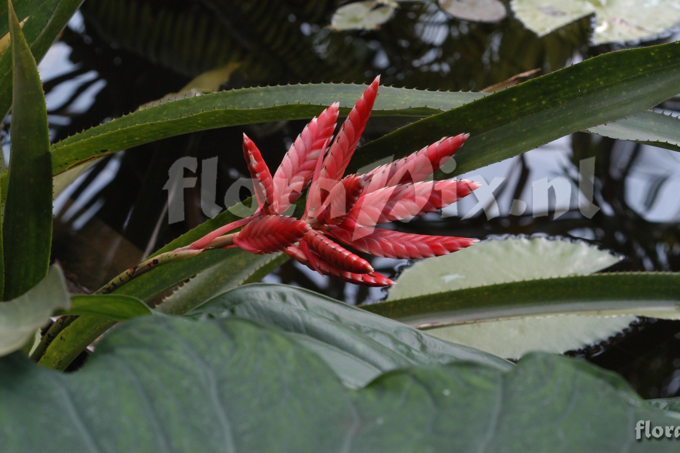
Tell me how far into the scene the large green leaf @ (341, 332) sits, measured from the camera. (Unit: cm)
Around 38.8 centimetres
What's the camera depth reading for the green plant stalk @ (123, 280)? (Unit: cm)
Around 40.7 centimetres
